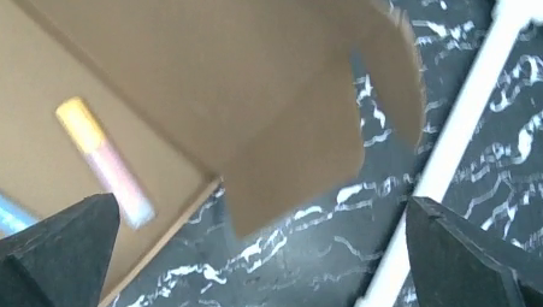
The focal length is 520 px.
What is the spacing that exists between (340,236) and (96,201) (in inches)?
13.96

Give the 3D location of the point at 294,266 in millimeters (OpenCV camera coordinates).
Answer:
(21, 99, 461)

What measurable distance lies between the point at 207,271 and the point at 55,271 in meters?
0.347

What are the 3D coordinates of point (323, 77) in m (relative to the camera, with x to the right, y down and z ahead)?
(0.027, -0.039, 0.270)

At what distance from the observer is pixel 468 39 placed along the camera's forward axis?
508 mm

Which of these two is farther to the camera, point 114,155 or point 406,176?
point 406,176

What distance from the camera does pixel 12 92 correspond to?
0.437 m

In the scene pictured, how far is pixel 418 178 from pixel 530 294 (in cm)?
42.1

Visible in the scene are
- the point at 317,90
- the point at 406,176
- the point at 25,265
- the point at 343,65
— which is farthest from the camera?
the point at 406,176

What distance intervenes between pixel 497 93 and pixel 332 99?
311mm

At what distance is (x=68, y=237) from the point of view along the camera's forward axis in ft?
0.381

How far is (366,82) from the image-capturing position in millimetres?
485

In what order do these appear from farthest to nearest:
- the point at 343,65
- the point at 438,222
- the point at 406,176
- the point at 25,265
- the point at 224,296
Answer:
1. the point at 406,176
2. the point at 224,296
3. the point at 343,65
4. the point at 438,222
5. the point at 25,265

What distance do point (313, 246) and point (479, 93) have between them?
209mm

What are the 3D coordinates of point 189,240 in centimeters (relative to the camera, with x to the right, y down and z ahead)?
(-7.0, 7.4, 44.9)

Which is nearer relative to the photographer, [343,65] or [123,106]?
[343,65]

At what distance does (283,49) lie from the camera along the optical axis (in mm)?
277

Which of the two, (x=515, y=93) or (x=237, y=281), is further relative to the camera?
(x=515, y=93)

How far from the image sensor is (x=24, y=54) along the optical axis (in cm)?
44.1

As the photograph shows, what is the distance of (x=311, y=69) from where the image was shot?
0.898ft

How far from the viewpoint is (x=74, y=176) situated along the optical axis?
438 millimetres

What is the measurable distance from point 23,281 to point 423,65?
18.01 inches

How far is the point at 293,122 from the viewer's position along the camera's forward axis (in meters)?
0.303
